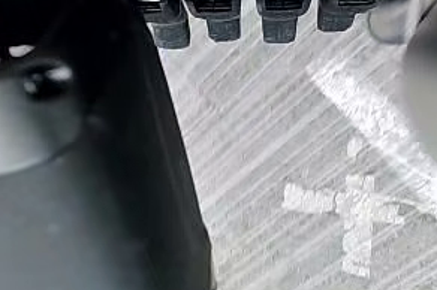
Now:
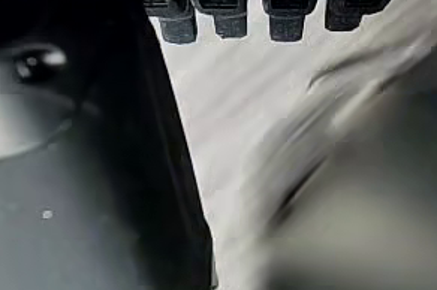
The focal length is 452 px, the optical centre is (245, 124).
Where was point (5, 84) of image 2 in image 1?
moved
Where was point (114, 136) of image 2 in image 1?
on the gripper
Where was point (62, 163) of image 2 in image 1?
on the gripper
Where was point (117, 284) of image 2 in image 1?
on the gripper
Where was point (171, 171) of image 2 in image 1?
on the gripper
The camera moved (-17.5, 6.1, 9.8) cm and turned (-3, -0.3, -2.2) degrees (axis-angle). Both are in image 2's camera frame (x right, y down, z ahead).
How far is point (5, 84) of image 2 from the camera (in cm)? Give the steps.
Same point in image 1: it moved, so can't triangulate
Depth by eye ≈ 3.9 cm
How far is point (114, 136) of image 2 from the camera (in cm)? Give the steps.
Same point in image 1: it moves with the camera, so can't triangulate
Depth by eye ≈ 4.5 cm
